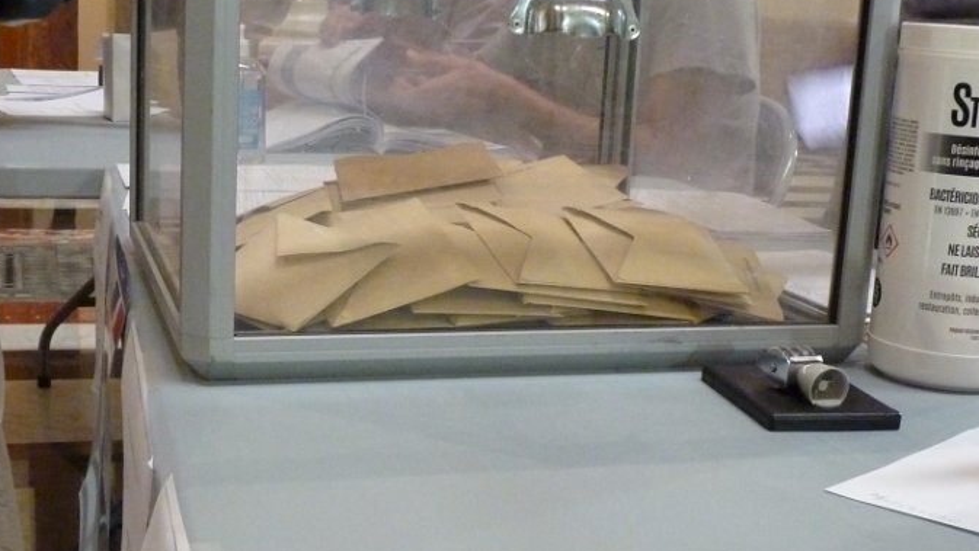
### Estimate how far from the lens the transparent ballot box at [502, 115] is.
1314 mm

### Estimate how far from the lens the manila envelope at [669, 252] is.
1301 mm

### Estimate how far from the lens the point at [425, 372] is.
1240 mm

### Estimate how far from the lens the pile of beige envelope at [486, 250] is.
1263 mm

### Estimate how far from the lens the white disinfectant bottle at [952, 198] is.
1230 mm

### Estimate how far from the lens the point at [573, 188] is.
1329 mm

